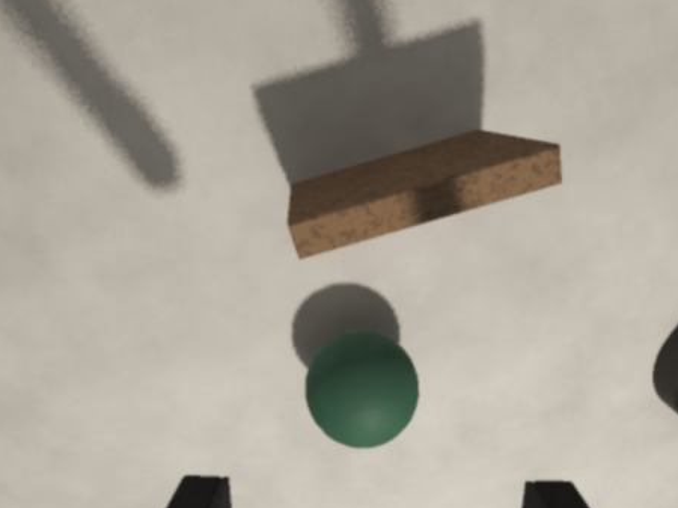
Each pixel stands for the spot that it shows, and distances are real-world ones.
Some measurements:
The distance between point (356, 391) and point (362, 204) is 8.7 centimetres.
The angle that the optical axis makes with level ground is 69 degrees.
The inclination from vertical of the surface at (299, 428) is 90 degrees.
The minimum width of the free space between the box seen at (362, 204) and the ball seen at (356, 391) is 5.9 centimetres.
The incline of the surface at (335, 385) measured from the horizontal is 51 degrees.
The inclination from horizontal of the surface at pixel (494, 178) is 0 degrees.
